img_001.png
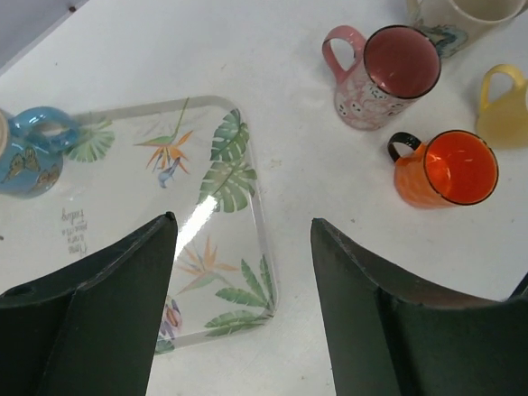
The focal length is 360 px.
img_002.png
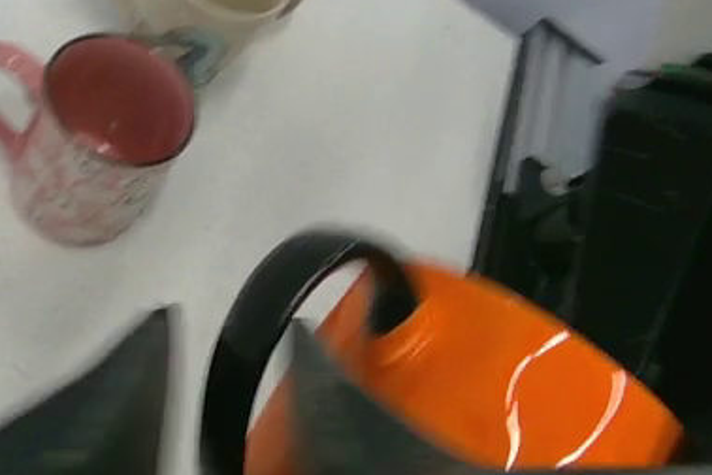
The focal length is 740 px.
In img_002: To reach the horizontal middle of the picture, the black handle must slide right.
